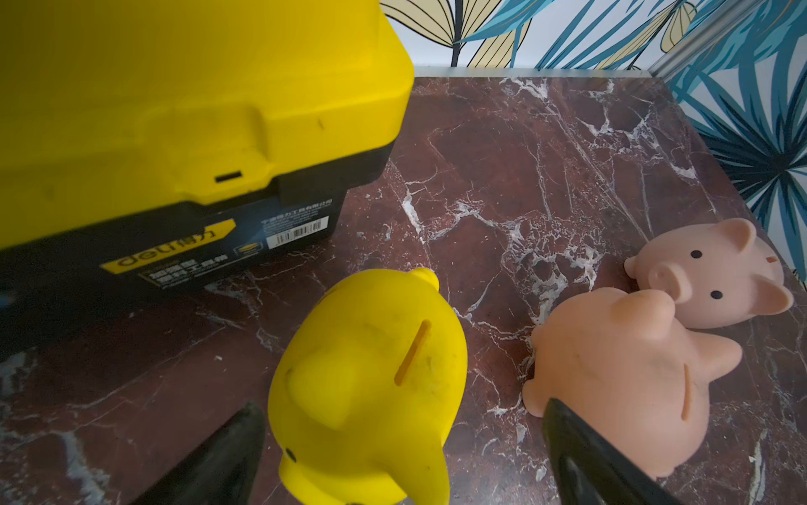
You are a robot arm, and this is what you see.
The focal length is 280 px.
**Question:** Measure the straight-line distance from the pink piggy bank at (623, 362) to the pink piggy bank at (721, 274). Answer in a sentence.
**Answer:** I get 167 millimetres.

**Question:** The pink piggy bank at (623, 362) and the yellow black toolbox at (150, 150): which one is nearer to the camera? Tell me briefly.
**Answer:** the yellow black toolbox

